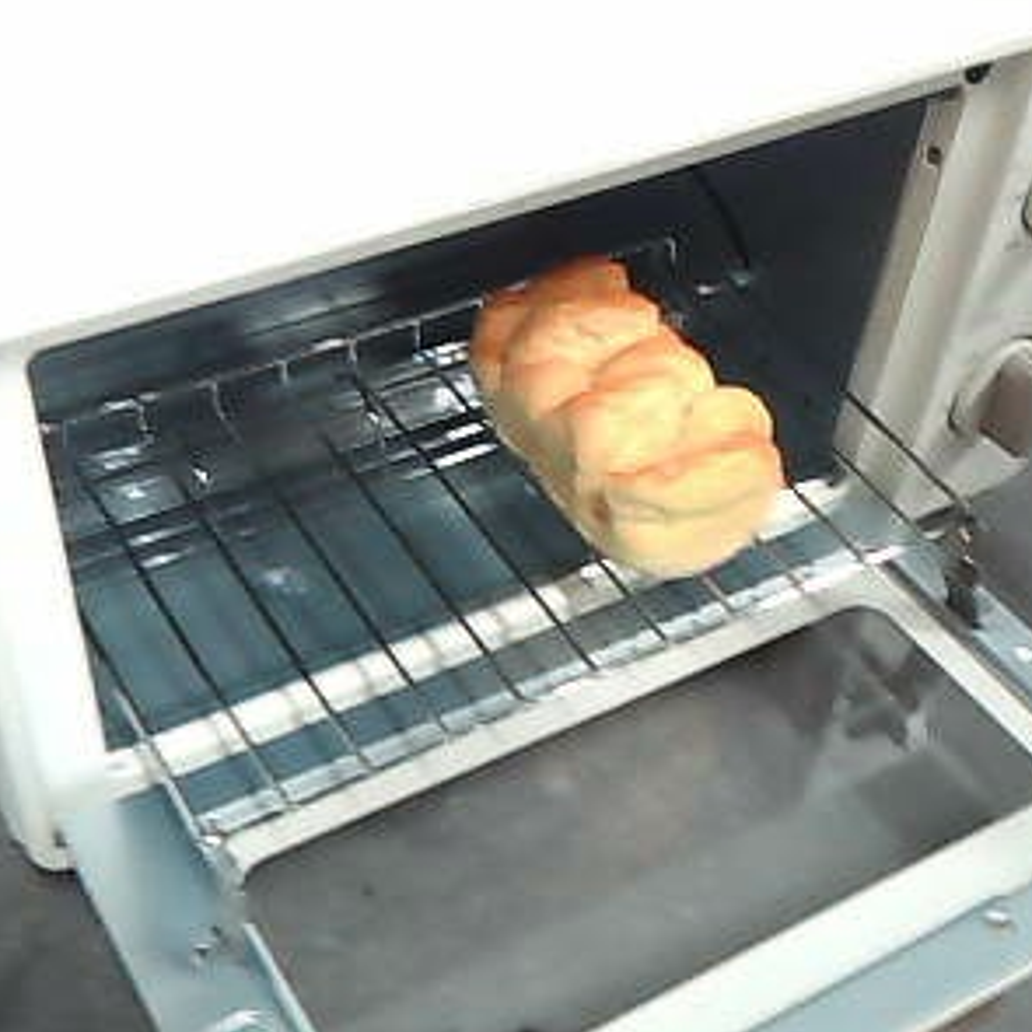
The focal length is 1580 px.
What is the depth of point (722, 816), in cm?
48.7
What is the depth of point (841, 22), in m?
0.391
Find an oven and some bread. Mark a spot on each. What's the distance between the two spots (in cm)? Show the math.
Oven: at (397, 71), depth ~ 36.6 cm
Bread: at (627, 414), depth ~ 42.5 cm
Offset across the image ~ 8.9 cm
Depth offset = 42.5 - 36.6 = 5.9 cm
Total distance = sqrt(offset across the image**2 + depth offset**2) = sqrt(8.9**2 + 5.9**2) = 10.7 cm
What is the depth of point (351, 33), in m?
0.376
